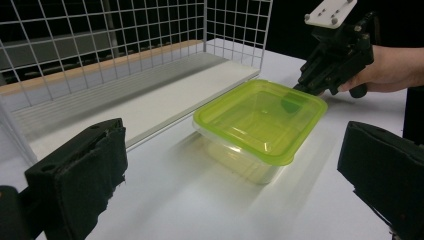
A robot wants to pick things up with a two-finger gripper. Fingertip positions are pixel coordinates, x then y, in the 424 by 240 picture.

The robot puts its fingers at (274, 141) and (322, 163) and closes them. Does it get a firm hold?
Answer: Yes

